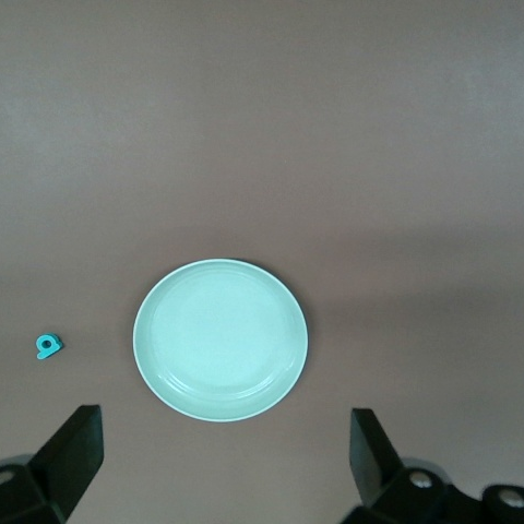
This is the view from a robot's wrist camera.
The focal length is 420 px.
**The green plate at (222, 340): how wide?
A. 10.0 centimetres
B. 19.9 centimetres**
B

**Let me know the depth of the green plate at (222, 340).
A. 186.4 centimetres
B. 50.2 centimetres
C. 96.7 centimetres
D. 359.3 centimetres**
B

